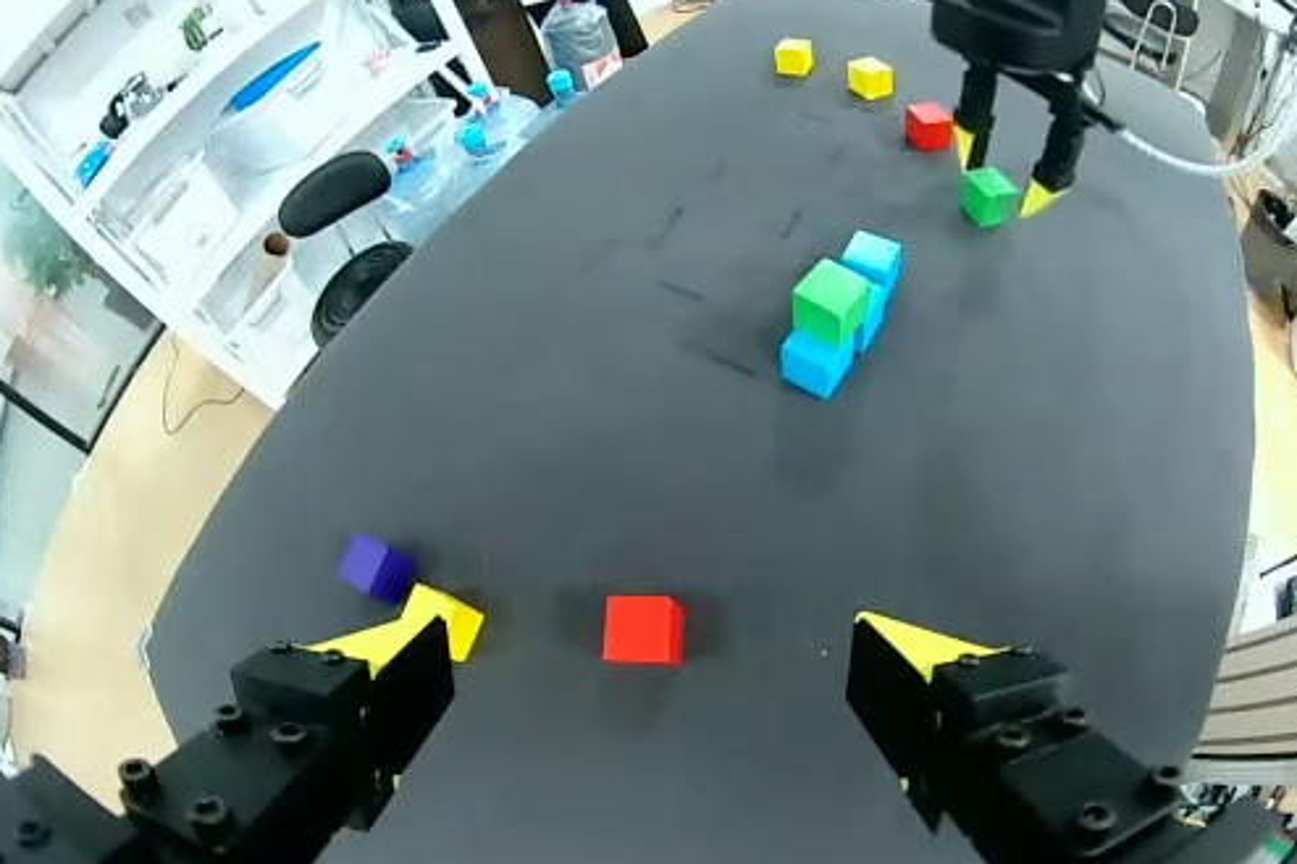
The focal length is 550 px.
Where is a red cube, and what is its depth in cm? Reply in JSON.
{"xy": [641, 623], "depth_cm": 23.2}
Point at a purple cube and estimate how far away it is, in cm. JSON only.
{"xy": [374, 565], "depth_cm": 27.7}
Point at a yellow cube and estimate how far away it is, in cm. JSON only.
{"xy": [870, 77], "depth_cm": 40.6}
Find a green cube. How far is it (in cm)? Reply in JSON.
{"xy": [828, 300], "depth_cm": 25.6}
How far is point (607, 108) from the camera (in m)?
0.504
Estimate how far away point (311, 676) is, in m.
0.065
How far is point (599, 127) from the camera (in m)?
0.486
